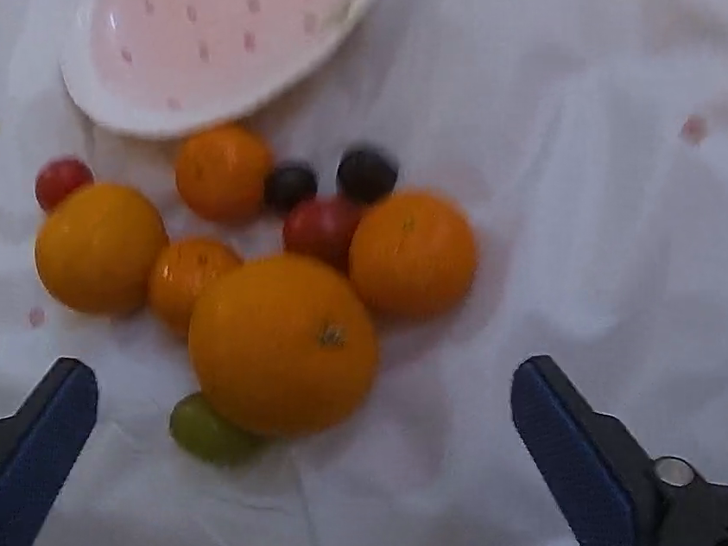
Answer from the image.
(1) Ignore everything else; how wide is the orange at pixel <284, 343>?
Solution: About 0.057 m, judging by the image.
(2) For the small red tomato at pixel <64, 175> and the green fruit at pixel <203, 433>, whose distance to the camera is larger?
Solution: The small red tomato is the farther one.
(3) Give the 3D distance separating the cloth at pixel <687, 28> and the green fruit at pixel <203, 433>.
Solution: 0.251 m or so.
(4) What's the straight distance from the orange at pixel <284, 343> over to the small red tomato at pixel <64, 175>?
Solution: Roughly 0.153 m.
